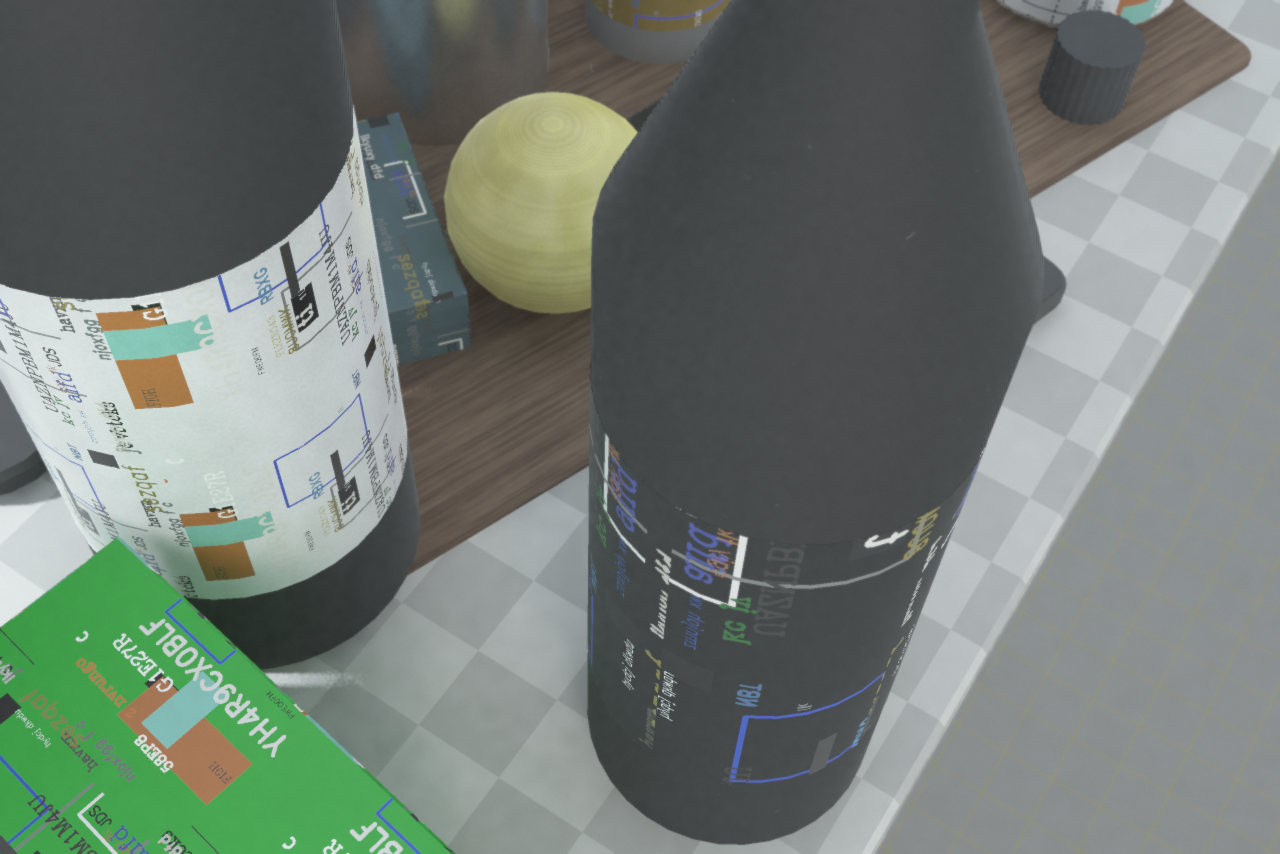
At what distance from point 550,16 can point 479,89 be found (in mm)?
72

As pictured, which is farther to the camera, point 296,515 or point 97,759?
point 296,515

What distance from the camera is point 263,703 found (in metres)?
0.317

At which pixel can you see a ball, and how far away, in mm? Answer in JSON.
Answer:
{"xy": [533, 197], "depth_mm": 428}

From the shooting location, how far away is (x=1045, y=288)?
0.481m

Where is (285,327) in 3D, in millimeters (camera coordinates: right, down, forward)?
(-72, -20, 305)

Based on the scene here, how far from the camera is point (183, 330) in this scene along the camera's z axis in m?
0.289

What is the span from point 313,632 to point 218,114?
0.587 ft

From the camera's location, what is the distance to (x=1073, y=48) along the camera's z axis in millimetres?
520

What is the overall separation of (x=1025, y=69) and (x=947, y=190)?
36.5 centimetres

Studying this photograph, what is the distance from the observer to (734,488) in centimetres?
25.0

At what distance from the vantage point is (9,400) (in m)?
0.441

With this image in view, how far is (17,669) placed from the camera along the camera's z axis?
32.0 centimetres

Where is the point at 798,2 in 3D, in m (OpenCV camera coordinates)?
(0.021, -0.056, 0.198)

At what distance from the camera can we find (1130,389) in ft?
1.546

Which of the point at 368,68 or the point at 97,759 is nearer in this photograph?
the point at 97,759

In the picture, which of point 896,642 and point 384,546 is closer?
point 896,642

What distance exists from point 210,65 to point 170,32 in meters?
0.011
